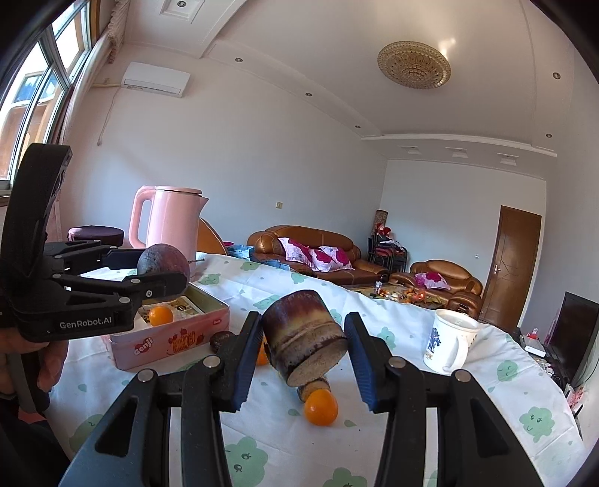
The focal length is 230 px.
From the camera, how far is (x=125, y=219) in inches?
74.33

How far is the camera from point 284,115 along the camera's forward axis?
280.4 cm

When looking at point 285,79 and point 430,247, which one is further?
point 430,247

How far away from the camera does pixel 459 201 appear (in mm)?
3433

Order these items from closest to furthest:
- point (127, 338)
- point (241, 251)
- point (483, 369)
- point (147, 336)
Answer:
point (127, 338)
point (147, 336)
point (483, 369)
point (241, 251)

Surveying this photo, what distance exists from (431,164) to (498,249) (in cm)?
210.8

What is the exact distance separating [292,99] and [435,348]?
11.598 ft

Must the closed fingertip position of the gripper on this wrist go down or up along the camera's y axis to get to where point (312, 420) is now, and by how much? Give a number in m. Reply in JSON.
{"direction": "down", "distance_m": 0.124}

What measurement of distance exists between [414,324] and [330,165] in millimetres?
3567

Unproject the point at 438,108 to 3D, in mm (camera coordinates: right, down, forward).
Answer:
(1837, -2011, 2193)

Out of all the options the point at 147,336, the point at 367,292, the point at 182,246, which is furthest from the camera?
the point at 367,292

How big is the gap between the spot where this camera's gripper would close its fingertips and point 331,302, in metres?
0.384

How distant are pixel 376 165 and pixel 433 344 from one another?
4717 mm

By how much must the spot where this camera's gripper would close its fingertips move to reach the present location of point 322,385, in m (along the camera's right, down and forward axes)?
(0.021, 0.101, 0.092)

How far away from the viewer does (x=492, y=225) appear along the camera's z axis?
2.971 meters

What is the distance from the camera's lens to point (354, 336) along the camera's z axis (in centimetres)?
9.3

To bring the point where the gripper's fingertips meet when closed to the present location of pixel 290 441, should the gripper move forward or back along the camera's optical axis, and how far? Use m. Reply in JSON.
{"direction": "forward", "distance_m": 0.037}

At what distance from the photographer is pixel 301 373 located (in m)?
0.093

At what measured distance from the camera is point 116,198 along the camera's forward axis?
175.9 centimetres

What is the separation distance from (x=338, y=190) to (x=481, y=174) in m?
2.820

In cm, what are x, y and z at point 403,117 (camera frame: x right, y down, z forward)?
(155.5, -214.9, 279.7)

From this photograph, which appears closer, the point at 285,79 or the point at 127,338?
the point at 127,338

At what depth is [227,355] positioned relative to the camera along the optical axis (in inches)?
3.00

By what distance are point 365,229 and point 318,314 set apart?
4.638 metres

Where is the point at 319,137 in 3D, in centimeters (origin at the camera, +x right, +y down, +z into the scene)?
(28.0, -191.9, 329.6)

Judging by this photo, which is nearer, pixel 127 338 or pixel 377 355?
pixel 377 355

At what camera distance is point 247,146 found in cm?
261.5
